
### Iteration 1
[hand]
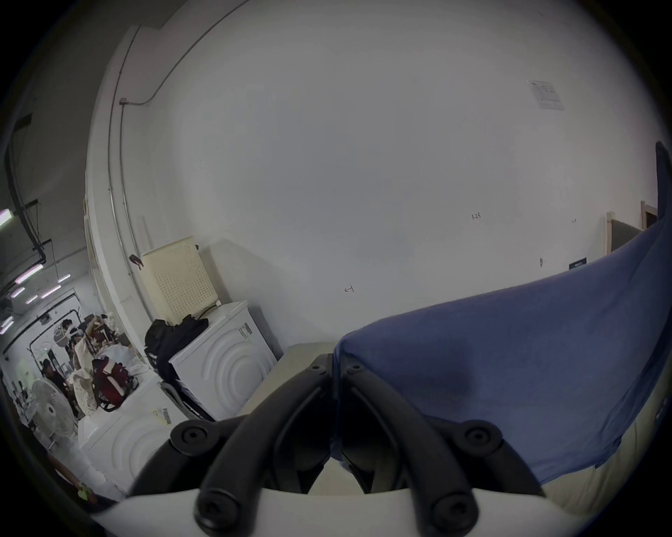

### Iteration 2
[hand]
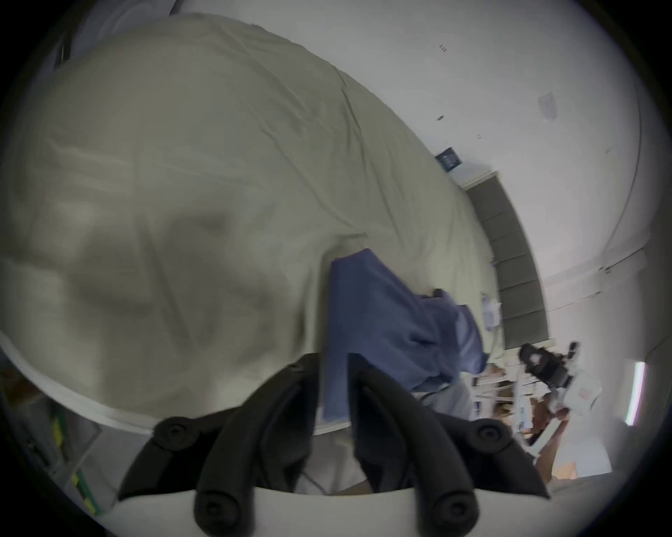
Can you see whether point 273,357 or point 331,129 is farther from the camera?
point 331,129
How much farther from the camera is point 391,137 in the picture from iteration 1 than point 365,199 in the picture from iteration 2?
374 mm
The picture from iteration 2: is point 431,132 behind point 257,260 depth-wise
yes
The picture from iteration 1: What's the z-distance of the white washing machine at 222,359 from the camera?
about 820 mm
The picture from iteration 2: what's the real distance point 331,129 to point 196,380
about 401 mm
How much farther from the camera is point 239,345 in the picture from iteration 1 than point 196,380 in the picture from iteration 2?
835 mm
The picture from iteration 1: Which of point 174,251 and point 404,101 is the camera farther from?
point 174,251
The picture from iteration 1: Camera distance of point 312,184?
about 842 mm
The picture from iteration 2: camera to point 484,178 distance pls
about 1093 mm
